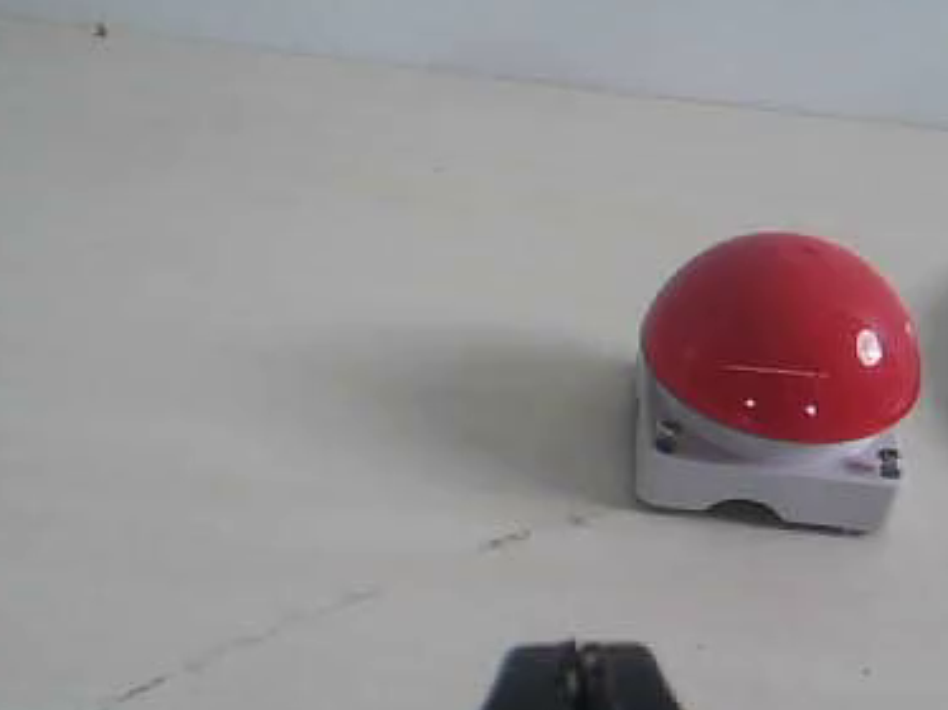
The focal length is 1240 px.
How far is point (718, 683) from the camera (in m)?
0.349
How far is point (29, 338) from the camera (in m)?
0.449
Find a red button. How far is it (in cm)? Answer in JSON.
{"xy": [779, 341], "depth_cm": 38.0}
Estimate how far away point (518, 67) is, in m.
0.678
